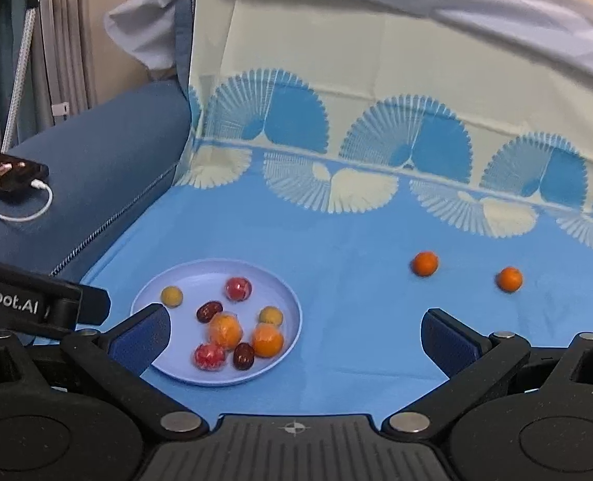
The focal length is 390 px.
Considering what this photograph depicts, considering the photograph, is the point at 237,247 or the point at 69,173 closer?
the point at 69,173

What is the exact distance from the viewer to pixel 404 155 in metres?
0.75

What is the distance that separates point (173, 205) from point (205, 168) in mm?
148

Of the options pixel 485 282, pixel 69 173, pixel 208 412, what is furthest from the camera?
pixel 485 282

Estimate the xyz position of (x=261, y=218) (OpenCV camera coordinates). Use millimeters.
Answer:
(-59, -36, 649)

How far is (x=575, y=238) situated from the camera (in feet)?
2.04

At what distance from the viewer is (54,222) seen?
0.42m

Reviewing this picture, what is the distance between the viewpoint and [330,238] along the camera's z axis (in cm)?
61.4

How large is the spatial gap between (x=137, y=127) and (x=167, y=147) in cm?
8.3

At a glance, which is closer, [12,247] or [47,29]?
[12,247]

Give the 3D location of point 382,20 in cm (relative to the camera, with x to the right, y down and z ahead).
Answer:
(16.8, -42.5, 65.5)

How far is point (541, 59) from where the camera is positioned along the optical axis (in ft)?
2.00

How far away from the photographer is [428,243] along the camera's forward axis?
60.7 centimetres

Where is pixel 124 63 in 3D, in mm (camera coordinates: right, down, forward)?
(-514, -521, 990)

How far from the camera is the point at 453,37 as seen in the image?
0.64 m

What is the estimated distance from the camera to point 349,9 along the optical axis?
2.156ft

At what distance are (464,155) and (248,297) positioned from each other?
52.9cm

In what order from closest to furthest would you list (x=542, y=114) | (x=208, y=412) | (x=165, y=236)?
(x=208, y=412)
(x=165, y=236)
(x=542, y=114)

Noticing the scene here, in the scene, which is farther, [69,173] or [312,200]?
[312,200]

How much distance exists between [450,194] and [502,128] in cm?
18.0

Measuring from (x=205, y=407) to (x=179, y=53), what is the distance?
2.369 feet

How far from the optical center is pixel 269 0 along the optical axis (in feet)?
2.23

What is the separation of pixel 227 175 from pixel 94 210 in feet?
1.03
